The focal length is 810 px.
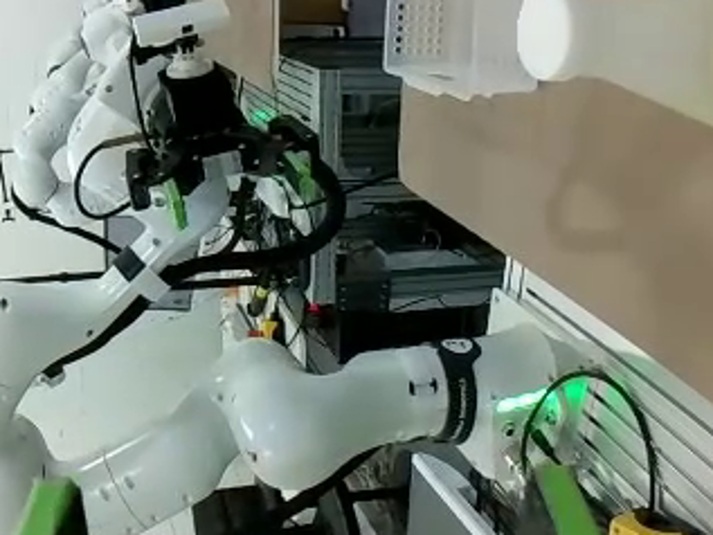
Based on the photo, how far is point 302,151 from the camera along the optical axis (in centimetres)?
61.1

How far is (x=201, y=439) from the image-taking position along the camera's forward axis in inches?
34.12

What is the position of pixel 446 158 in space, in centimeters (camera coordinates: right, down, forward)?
(10.4, -12.4, 92.5)

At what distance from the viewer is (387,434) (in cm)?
89.7

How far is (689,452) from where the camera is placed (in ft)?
2.48

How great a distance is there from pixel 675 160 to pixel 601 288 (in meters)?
0.14

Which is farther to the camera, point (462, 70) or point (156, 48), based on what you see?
point (462, 70)

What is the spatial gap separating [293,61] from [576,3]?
172.0cm

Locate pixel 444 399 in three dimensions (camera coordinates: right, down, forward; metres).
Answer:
(0.101, 0.149, 0.920)

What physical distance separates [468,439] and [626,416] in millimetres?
195

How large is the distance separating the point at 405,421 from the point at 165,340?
11.897ft

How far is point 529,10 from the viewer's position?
420mm

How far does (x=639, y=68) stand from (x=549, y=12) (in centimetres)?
5.6

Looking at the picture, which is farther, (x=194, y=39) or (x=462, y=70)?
(x=462, y=70)

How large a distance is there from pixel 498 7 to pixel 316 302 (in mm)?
1438

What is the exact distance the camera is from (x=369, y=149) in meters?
2.18

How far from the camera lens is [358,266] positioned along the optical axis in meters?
2.30

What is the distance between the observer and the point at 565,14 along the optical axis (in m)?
0.39

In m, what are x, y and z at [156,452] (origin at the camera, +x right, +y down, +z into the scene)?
(-0.215, 0.202, 0.852)

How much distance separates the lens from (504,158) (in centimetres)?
80.0
